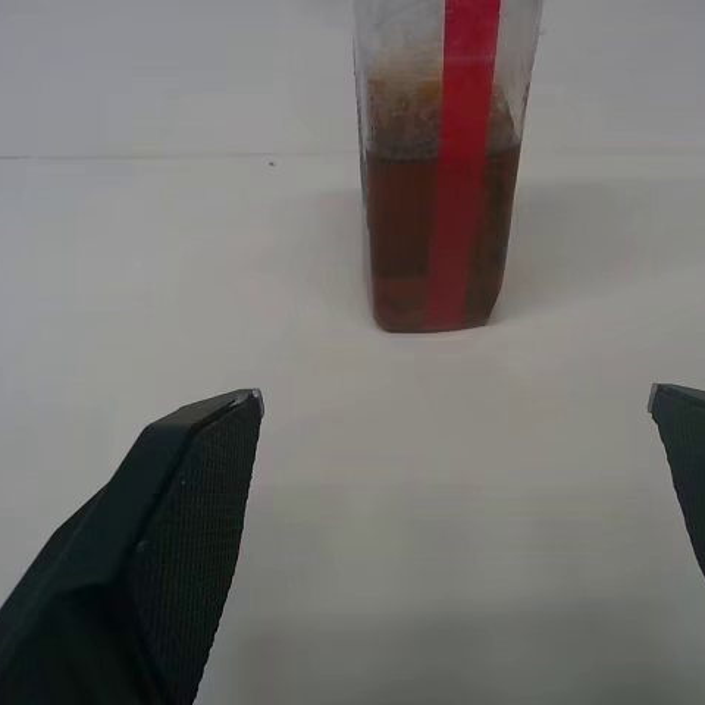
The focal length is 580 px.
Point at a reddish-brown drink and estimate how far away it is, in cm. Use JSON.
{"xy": [401, 235], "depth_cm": 16.3}
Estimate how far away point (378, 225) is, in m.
0.162
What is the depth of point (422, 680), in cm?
9.8
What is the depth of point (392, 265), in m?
0.168
